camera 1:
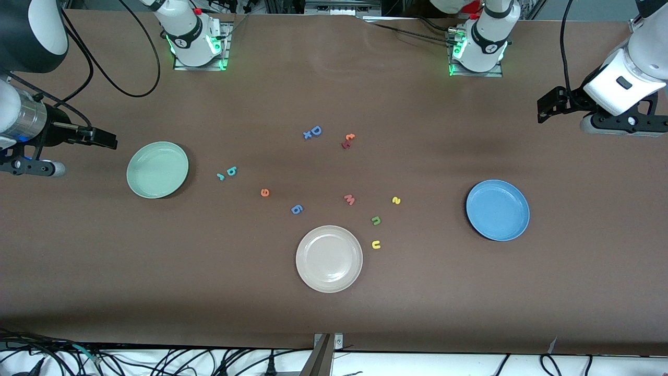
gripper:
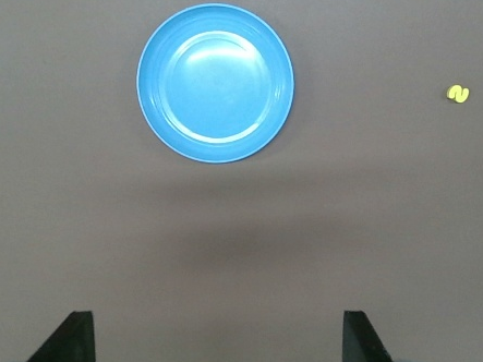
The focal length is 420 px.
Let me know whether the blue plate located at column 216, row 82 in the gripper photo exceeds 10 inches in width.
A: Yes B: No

B

